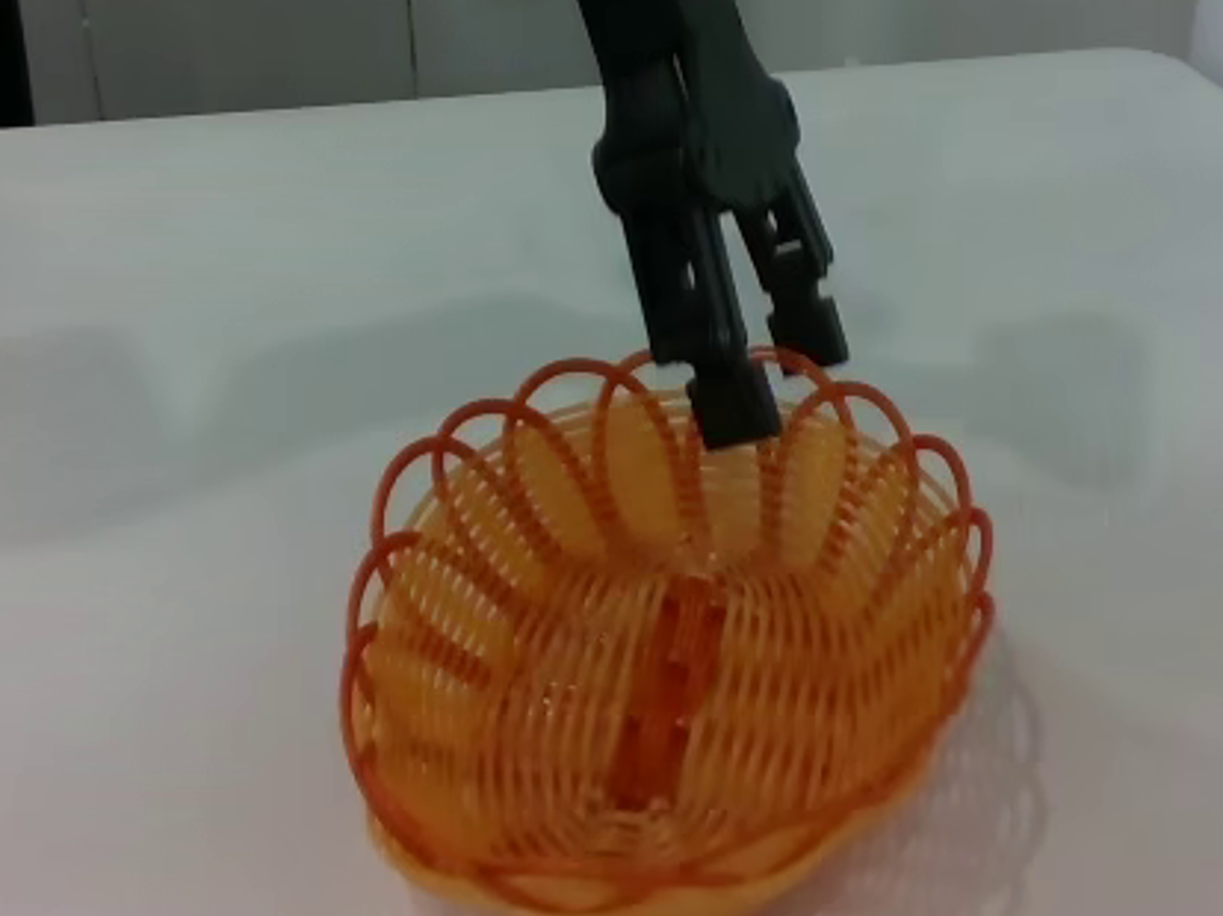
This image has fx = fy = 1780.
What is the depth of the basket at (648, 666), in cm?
38.6
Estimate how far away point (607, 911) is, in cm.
33.9
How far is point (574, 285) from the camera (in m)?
0.635
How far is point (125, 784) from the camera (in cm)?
41.0
